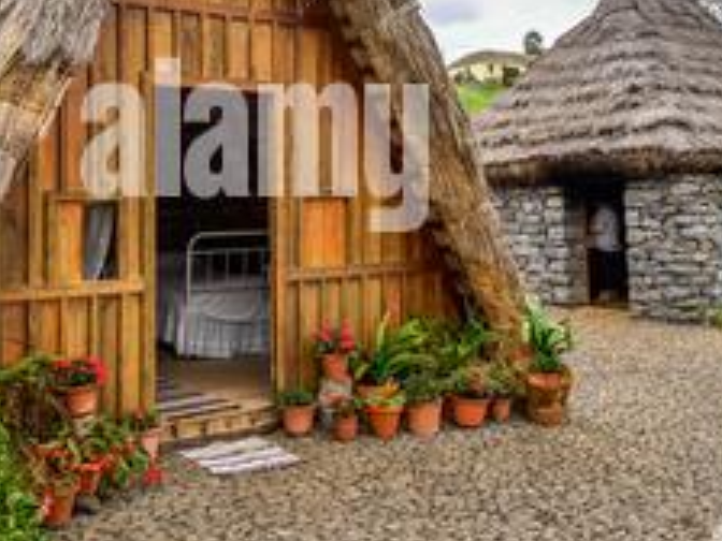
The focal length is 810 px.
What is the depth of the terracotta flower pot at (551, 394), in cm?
531.2
